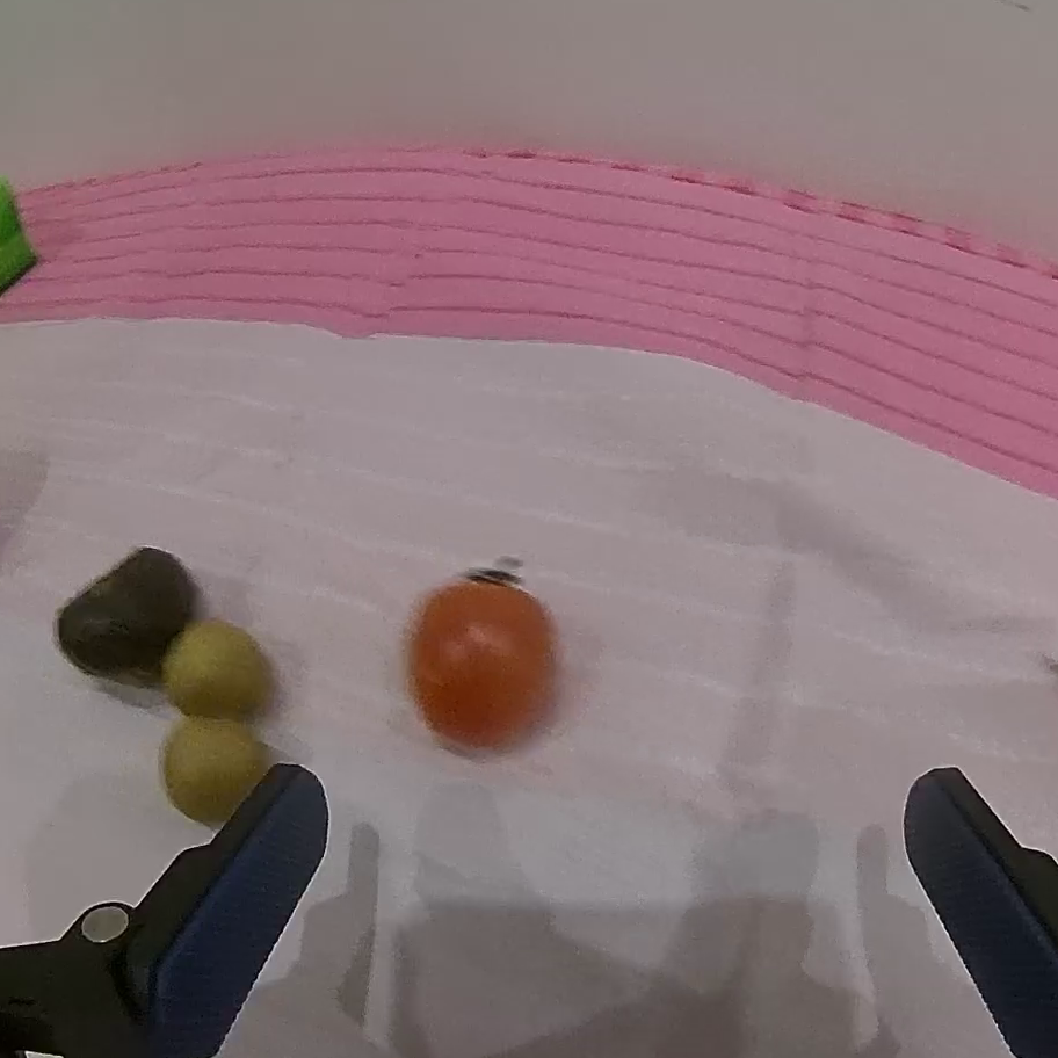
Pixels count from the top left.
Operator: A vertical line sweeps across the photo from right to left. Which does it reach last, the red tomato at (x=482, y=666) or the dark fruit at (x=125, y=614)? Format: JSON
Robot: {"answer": "the dark fruit"}
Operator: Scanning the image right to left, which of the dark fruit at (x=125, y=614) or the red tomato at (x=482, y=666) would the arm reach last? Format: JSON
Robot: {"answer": "the dark fruit"}
